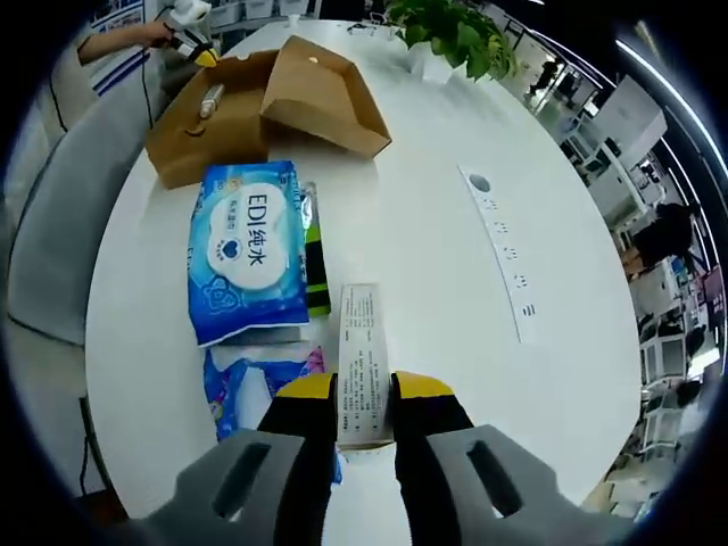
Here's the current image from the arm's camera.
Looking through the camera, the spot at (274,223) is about 0.20 metres away.
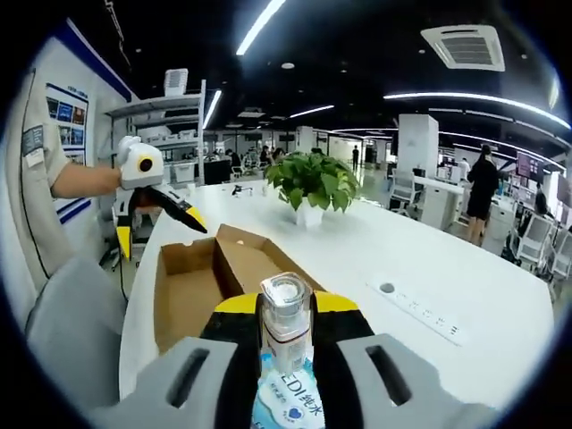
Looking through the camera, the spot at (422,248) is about 0.55 metres away.
